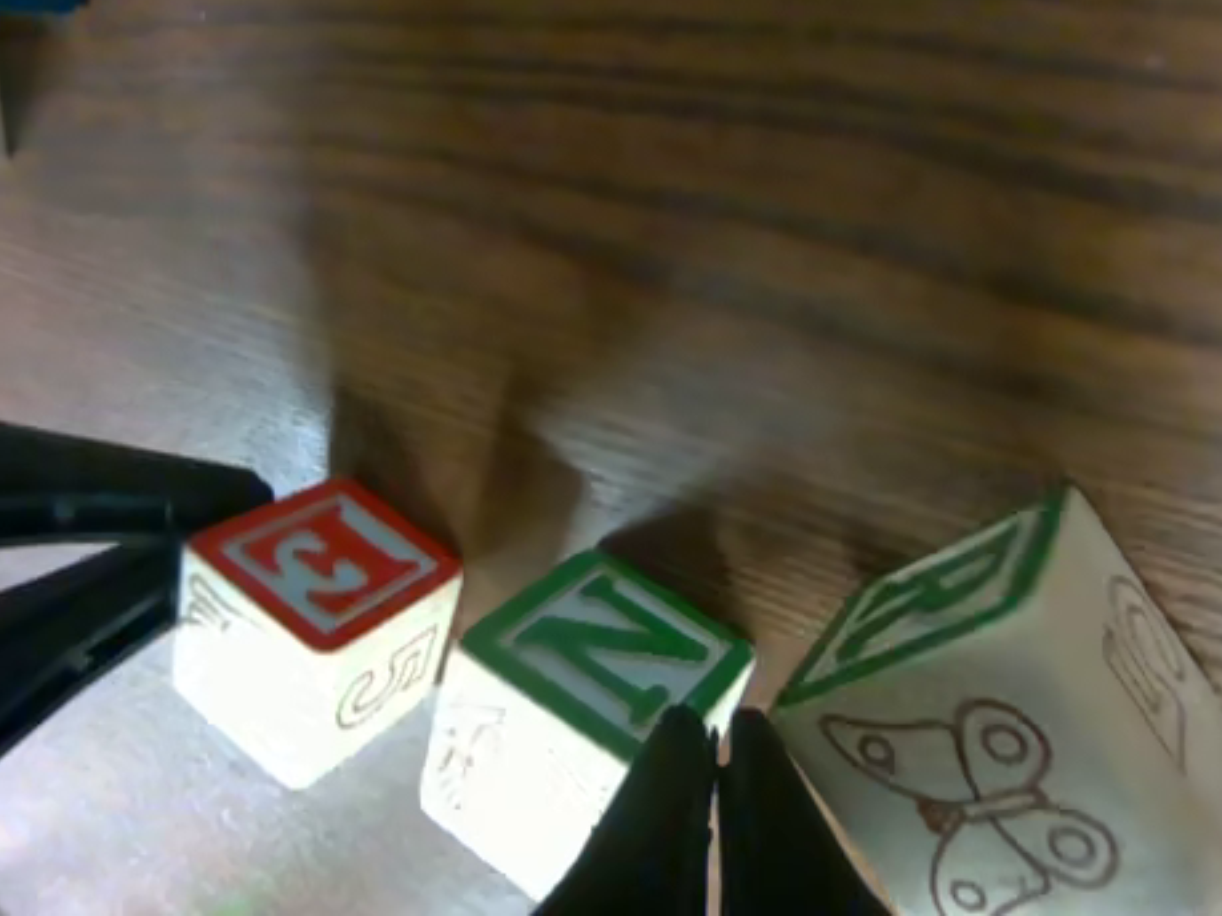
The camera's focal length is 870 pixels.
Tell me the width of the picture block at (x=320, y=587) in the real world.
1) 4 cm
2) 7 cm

1

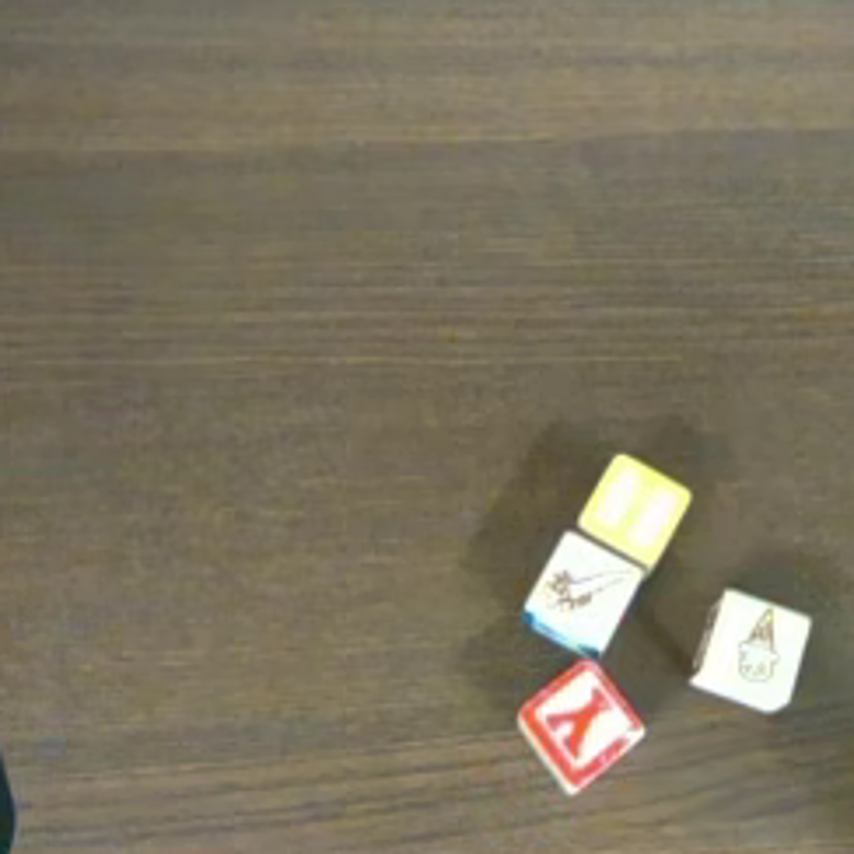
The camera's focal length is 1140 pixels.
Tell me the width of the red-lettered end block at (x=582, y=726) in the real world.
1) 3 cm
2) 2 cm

1

